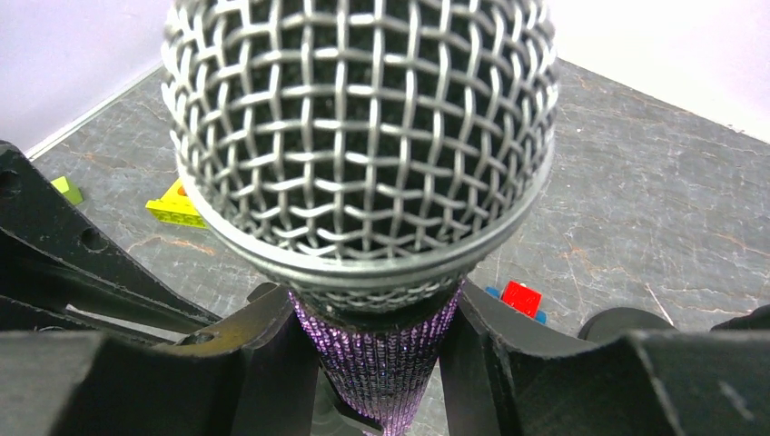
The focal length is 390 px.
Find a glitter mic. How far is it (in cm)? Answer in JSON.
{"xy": [361, 109], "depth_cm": 5.0}
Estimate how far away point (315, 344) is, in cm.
10.8
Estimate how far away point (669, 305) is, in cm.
40.8
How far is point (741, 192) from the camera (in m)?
0.48
